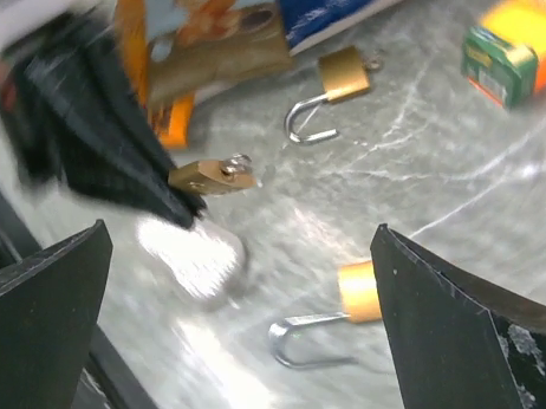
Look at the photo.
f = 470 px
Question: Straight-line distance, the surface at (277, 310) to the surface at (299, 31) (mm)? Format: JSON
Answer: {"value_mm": 328}

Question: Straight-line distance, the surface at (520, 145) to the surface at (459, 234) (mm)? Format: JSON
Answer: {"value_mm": 113}

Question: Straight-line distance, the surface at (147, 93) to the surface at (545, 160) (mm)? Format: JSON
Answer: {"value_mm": 457}

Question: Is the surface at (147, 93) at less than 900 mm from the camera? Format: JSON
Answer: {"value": true}

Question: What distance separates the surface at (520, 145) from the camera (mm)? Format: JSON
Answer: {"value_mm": 478}

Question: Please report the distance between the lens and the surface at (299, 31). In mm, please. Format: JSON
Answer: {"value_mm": 557}

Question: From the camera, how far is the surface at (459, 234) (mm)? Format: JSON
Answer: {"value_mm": 466}

